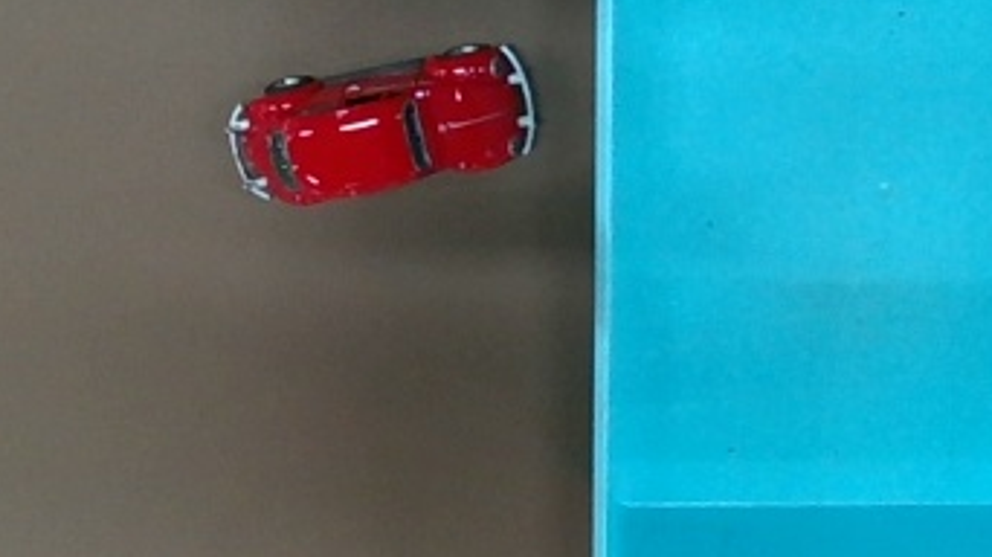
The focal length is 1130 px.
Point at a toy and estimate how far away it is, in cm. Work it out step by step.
Pixel: (390, 126)
Edges: (234, 155), (531, 101)
Apparent span = sqrt((531 - 234)^2 + (155 - 101)^2) = 302 px
Physical span ≈ 11.6 cm
Distance from the camera = focal length * physical span / apparent span = 1130 * 11.6 / 302 = 43.4 cm
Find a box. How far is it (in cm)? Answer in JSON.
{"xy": [874, 184], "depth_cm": 44.4}
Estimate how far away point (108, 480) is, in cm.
50.5
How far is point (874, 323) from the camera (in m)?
0.466
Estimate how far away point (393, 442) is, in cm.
49.4
